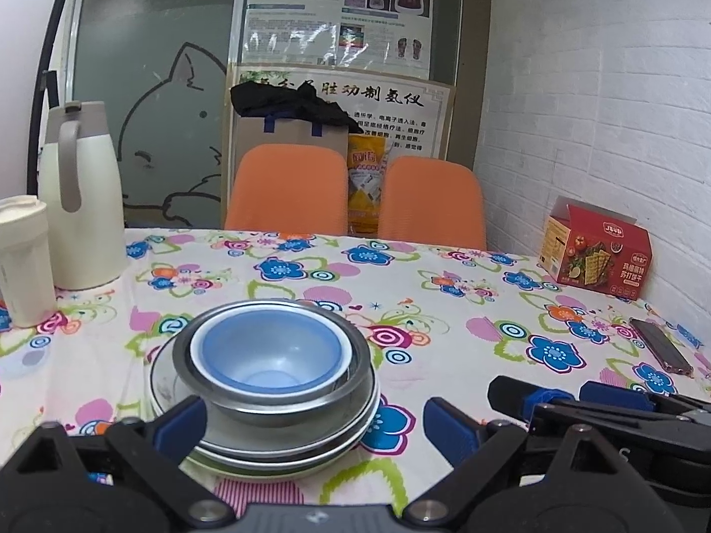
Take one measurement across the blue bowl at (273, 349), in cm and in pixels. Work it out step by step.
Physical span ≈ 11.4 cm
Edge pixels: (191, 358), (349, 342)
Span in the image = √((349 − 191)² + (358 − 342)²) = 159 px
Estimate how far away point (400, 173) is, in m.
1.107
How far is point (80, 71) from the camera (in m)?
1.239
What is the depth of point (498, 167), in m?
1.278
